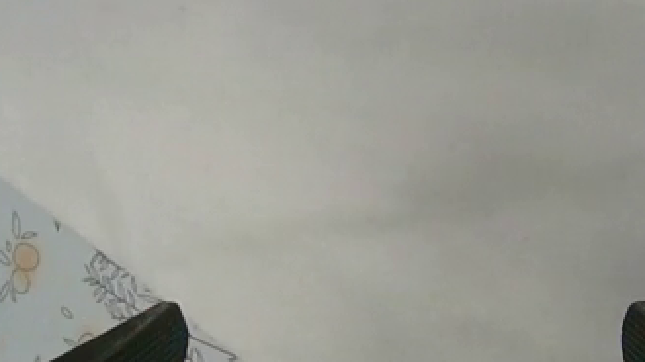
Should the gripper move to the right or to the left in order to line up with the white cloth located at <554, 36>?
Right.
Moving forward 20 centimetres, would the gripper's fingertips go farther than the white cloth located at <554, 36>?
Yes.
